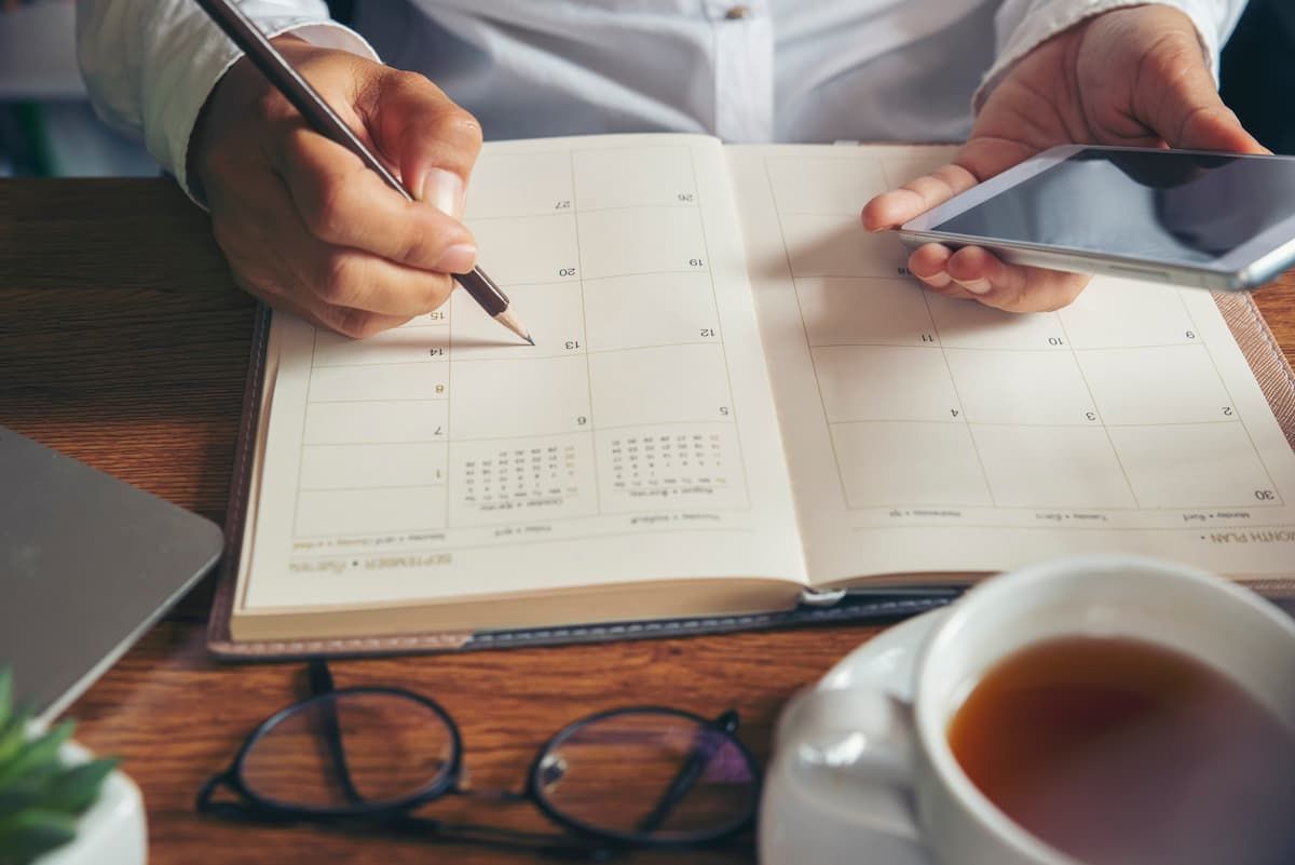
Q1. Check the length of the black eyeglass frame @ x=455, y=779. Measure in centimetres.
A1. Roughly 14cm.

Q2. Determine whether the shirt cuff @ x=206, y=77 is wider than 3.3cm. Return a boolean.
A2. True

